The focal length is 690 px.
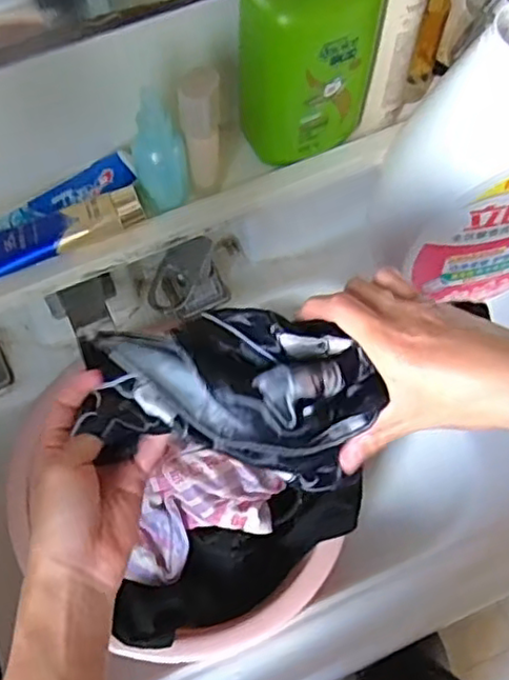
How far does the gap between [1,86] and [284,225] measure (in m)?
0.30

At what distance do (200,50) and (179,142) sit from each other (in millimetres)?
77

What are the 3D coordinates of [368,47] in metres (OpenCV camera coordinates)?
(0.087, -0.222, 0.547)

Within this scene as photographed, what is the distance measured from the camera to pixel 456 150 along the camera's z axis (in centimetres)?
54.9

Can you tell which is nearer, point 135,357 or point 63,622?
point 63,622

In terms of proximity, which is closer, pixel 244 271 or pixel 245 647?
pixel 245 647

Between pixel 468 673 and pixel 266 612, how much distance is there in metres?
0.79

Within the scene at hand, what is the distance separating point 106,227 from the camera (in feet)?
1.84

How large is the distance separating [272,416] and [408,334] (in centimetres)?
8.7

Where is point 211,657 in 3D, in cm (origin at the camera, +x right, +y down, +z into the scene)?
(-3.7, 27.3, 57.7)

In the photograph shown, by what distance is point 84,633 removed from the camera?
1.185 ft

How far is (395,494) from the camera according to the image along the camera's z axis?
0.71 metres

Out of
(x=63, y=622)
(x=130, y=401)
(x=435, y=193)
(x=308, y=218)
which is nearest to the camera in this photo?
(x=63, y=622)

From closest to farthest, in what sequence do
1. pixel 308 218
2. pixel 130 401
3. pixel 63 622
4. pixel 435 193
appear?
pixel 63 622
pixel 130 401
pixel 435 193
pixel 308 218

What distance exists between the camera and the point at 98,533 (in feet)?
1.27

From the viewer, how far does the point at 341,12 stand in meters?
0.51

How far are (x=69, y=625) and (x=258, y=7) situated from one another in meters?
0.42

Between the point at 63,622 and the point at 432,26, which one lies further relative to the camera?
the point at 432,26

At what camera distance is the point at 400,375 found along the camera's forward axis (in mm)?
382

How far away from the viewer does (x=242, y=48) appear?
554 mm

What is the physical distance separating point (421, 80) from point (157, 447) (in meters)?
0.44

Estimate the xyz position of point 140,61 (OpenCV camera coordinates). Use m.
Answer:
(-0.090, -0.218, 0.558)

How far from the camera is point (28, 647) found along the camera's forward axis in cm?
35.2
